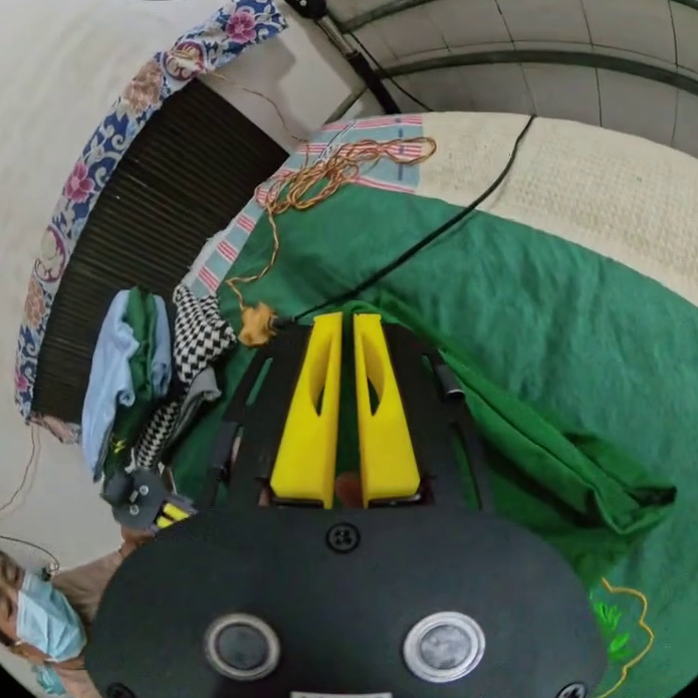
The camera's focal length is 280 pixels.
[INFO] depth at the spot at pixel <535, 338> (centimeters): 32.0
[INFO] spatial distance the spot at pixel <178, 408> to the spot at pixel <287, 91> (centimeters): 146.8
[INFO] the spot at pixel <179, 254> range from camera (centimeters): 103.8
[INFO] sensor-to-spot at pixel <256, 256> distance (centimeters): 84.2
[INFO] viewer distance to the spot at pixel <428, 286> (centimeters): 43.3
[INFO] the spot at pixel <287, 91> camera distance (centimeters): 100.2
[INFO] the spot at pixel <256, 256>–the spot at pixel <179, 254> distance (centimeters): 48.9
